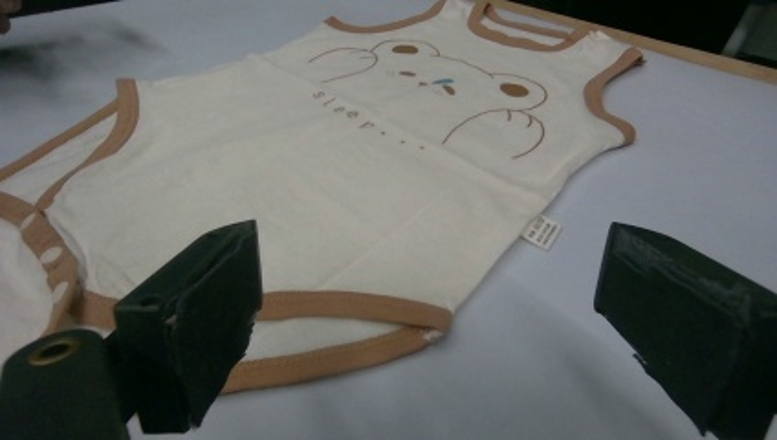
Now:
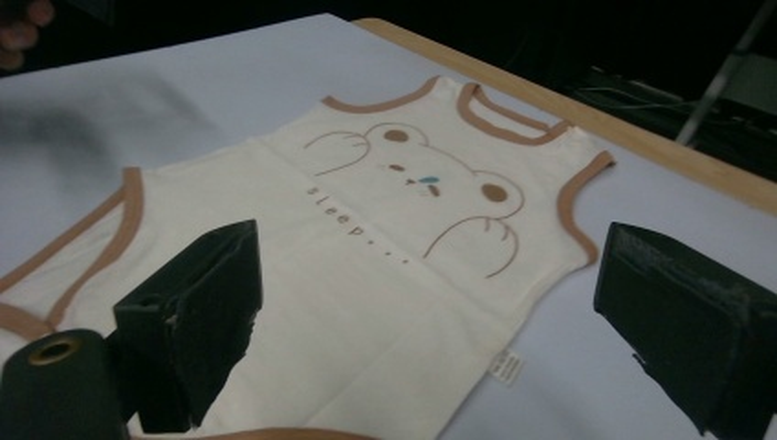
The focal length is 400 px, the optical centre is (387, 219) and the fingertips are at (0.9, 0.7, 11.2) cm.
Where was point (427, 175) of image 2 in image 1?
[441, 78]
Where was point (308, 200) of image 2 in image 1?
[314, 102]
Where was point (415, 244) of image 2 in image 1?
[431, 133]
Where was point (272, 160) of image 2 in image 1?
[274, 72]
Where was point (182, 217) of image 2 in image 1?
[179, 120]
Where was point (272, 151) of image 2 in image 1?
[274, 65]
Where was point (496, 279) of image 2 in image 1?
[523, 158]
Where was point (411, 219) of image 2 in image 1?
[426, 113]
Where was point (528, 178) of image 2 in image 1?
[550, 77]
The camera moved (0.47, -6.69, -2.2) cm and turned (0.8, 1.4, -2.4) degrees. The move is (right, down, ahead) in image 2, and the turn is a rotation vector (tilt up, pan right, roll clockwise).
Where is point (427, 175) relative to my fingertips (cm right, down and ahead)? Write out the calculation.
Same point in image 1: (441, 78)
Lens distortion: small
With the camera's turn undone = (441, 78) rotated by (-0.8, -1.4, 2.4) degrees = (437, 87)
Parallax in y = 87 − 175 = -88 px
Pixels from centre = 87 − 219 = -132 px
Depth = (focal length × move down − pixels from centre × move ahead) ÷ parallax = (400 × (-6.69) − (-132) × (-2.2)) ÷ (-88) = (-2676 − 290.4) ÷ (-88) = -2966.4 ÷ (-88) = 33.7 cm
Right of the camera = (x − centre x) × depth ÷ focal length = (427 − 387) × 33.7 ÷ 400 = 3.4 cm
Down from the camera = (y − centre y) × depth ÷ focal length = (175 − 219) × 33.7 ÷ 400 = -3.7 cm
From the fingertips = (right, down, depth) − fingertips = (3.4, -3.7, 33.7) − (0.9, 0.7, 11.2) = (2.5, -4.4, 22.5) cm
Between the fingers? no
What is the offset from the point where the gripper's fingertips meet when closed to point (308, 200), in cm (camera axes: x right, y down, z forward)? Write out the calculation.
Same point in image 1: (314, 102)
Lens distortion: small
With the camera's turn undone = (314, 102) rotated by (-0.8, -1.4, 2.4) degrees = (309, 104)
Parallax in y = 104 − 200 = -96 px
Pixels from centre = 104 − 219 = -115 px
Depth = (focal length × move down − pixels from centre × move ahead) ÷ parallax = (400 × (-6.69) − (-115) × (-2.2)) ÷ (-96) = (-2676 − 253) ÷ (-96) = -2929 ÷ (-96) = 30.5 cm
Right of the camera = (x − centre x) × depth ÷ focal length = (308 − 387) × 30.5 ÷ 400 = -6.0 cm
Down from the camera = (y − centre y) × depth ÷ focal length = (200 − 219) × 30.5 ÷ 400 = -1.4 cm
From the fingertips = (right, down, depth) − fingertips = (-6.0, -1.4, 30.5) − (0.9, 0.7, 11.2) = (-6.9, -2.1, 19.3) cm
Between the fingers? no
